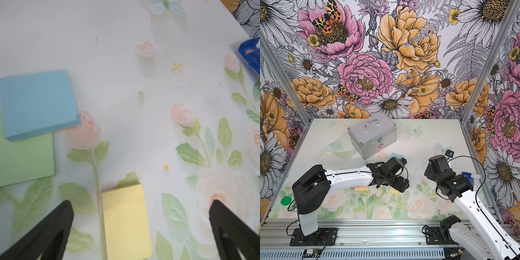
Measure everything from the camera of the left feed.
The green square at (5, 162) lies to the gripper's left.
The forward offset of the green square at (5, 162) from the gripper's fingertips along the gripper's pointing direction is 0.070 m.
